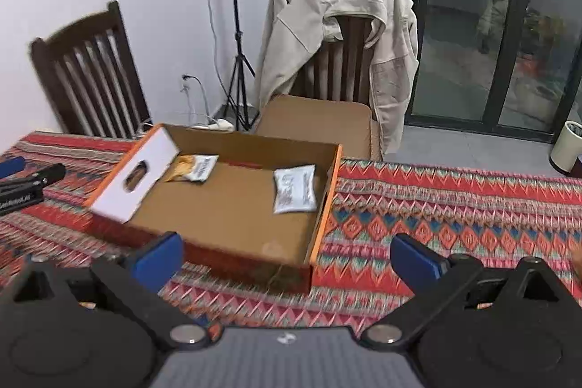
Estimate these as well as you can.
Query: Where in the image can you see a dark wooden chair?
Result: <89, 75>
Query: Find a white snack packet. Give the pixel, then the depth in cm.
Result: <295, 188>, 51 cm
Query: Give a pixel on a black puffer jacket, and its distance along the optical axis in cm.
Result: black puffer jacket not visible
Query: Give the pixel coordinates of the orange snack packet.
Result: <193, 168>
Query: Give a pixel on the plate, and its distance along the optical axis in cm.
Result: plate not found
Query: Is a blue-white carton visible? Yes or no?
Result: no
